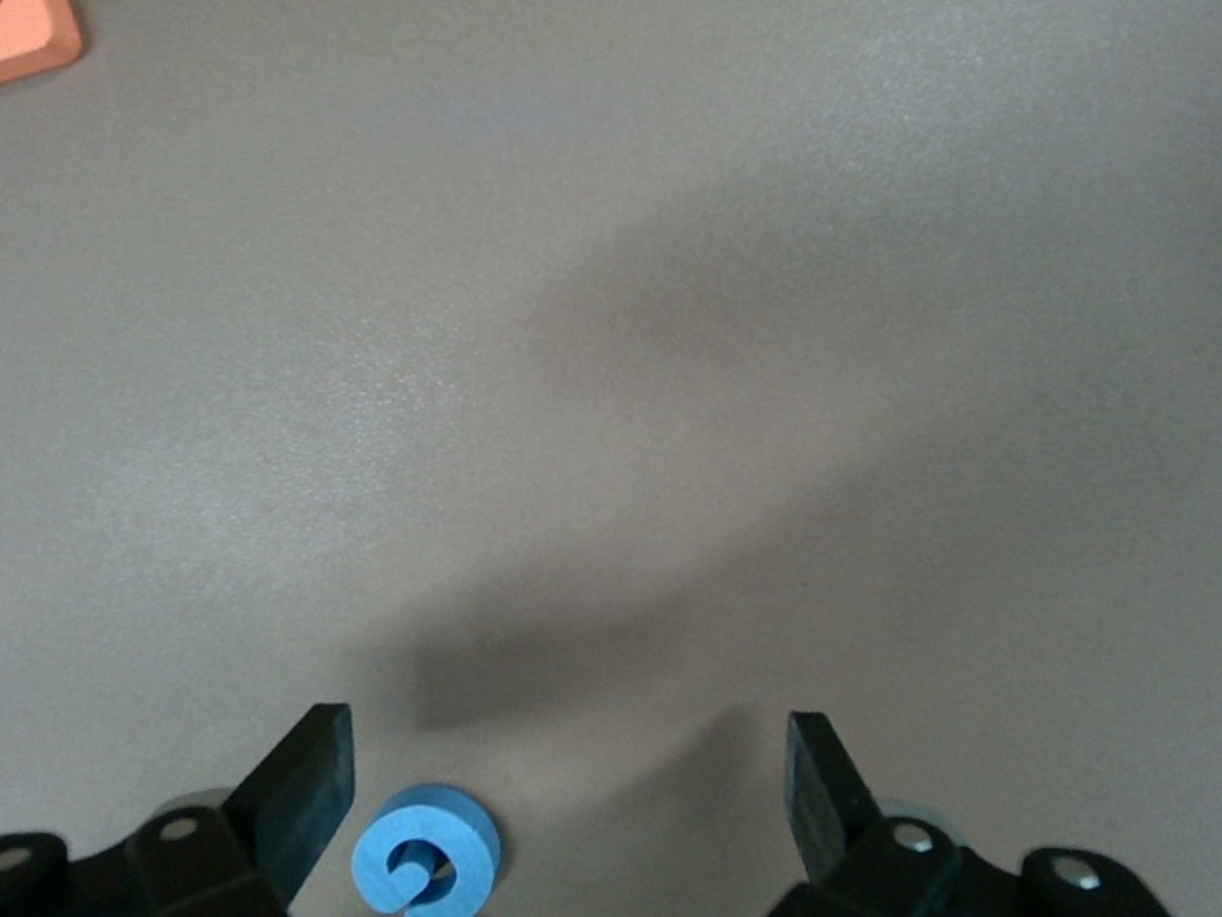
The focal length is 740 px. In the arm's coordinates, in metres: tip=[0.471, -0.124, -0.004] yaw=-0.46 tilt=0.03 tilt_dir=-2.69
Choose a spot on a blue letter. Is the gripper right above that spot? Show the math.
Blue letter: pixel (424, 856)
Where the gripper would land: (571, 737)
Error right in the image ≈ -0.035 m
Error up in the image ≈ -0.027 m
Image right, in the arm's axes = (cos(yaw), sin(yaw)) = (cos(-0.46), sin(-0.46)) = (0.896, -0.444)
Image up, in the arm's axes = (-sin(yaw), cos(yaw)) = (0.444, 0.896)
Move = error right × image right + error up × image up = -0.035 × (0.896, -0.444) + (-0.027) × (0.444, 0.896) = (-0.043, -0.009) m
Goal = tip + move = (0.471, -0.124) + (-0.043, -0.009) = (0.428, -0.133) m
Distance to move = √((-0.043)² + (-0.009)²) = 0.044 m
Lined up (within 0.02 m)? 0.044 ≥ 0.02, so no
